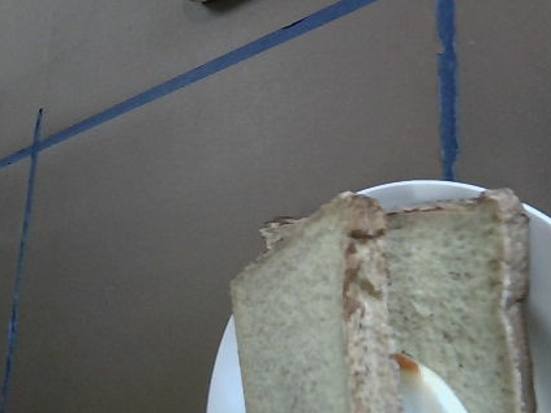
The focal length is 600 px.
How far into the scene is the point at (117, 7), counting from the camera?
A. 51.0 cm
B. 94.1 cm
A.
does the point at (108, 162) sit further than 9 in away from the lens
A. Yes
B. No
A.
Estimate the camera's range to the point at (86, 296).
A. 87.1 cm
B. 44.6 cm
B.
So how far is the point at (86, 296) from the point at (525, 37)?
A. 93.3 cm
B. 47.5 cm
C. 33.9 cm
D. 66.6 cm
C.
